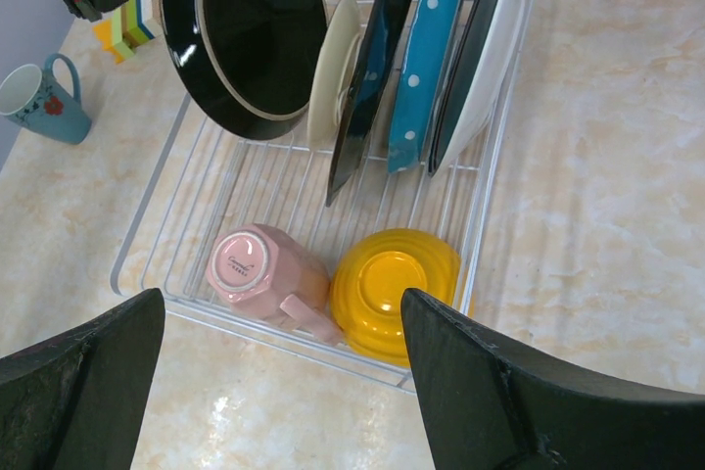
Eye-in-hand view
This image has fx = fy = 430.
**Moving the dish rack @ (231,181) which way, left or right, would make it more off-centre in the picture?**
left

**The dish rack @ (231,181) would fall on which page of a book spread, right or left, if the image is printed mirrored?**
right

